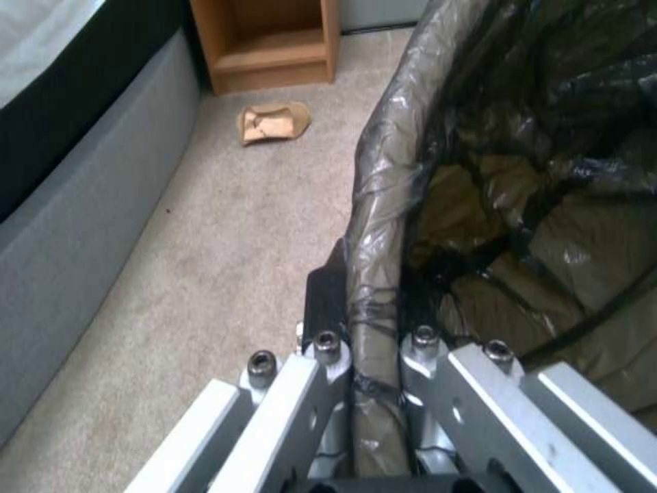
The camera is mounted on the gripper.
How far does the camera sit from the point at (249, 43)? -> about 48.2 in
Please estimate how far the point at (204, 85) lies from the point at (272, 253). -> about 28.6 in
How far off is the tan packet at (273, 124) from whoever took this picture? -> about 36.8 in
